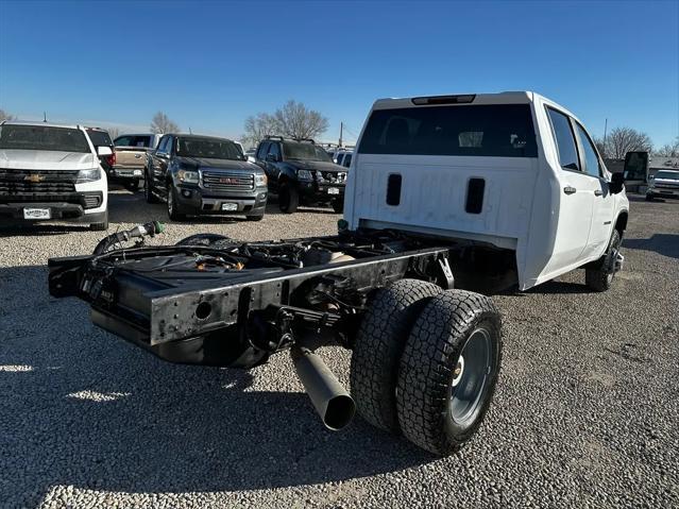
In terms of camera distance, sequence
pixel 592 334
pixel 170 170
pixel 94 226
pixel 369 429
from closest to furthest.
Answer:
pixel 369 429 < pixel 592 334 < pixel 94 226 < pixel 170 170

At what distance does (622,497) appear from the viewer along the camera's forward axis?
2.54 metres

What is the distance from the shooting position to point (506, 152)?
14.2ft

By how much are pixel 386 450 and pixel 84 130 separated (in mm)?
8942

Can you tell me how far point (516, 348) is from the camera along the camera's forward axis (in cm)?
453

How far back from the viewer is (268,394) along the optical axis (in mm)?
3421

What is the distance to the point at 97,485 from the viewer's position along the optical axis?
95.5 inches

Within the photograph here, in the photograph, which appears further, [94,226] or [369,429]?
[94,226]

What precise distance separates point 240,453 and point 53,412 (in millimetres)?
1225

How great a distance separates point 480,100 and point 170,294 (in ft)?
11.4

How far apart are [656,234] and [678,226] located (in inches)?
128

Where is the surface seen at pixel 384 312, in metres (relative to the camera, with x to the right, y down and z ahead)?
(0.24, 0.32, 2.72)

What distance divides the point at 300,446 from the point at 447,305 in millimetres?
1159

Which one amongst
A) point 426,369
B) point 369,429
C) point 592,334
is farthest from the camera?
point 592,334

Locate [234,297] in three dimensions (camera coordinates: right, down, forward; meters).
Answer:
(-0.50, 0.20, 2.38)

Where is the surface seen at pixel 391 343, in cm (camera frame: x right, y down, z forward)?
(27, 47, 264)

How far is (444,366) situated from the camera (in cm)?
256

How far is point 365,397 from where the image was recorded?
2.70 metres

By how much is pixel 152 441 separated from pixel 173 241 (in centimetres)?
589

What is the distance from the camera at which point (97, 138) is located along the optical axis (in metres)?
16.3

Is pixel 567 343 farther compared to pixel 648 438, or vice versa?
pixel 567 343

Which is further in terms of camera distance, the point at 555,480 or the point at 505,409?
the point at 505,409

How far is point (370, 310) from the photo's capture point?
277cm
